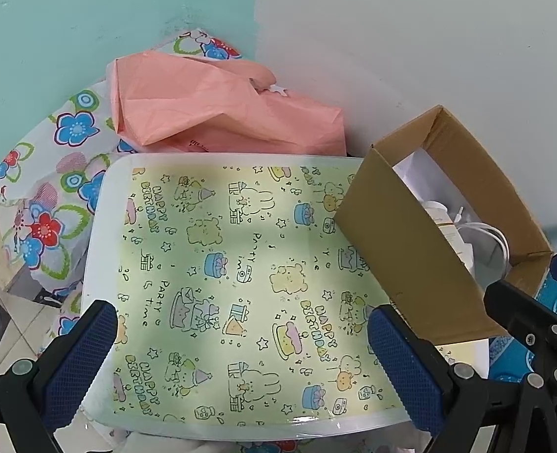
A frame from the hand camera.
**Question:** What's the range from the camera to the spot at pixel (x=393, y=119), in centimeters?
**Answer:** The spot at pixel (x=393, y=119) sits 45.9 centimeters from the camera.

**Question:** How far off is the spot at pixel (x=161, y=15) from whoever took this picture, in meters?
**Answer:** Measured from the camera, the spot at pixel (x=161, y=15) is 0.469 meters away.

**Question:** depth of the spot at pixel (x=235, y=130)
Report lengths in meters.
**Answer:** The camera is separated from the spot at pixel (x=235, y=130) by 0.394 meters.

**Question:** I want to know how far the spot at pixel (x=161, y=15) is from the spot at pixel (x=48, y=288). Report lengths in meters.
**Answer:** A straight line from the spot at pixel (x=161, y=15) to the spot at pixel (x=48, y=288) would be 0.555 meters long.

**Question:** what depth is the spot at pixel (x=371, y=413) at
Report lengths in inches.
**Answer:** In this image, the depth of the spot at pixel (x=371, y=413) is roughly 12.7 inches.

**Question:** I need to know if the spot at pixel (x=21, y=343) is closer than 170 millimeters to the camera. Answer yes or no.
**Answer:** no

